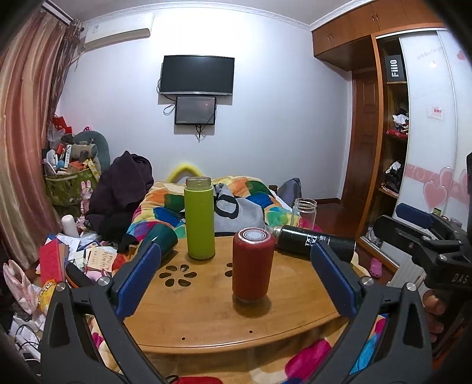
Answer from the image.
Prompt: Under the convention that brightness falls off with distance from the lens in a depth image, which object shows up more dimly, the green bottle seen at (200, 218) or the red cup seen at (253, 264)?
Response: The green bottle

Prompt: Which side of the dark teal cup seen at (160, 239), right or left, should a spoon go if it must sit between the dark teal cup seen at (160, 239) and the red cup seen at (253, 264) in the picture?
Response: Right

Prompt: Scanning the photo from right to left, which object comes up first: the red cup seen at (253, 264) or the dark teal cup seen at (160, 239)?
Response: The red cup

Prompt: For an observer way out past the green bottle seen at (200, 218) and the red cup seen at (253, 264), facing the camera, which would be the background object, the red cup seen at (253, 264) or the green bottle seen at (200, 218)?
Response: The red cup

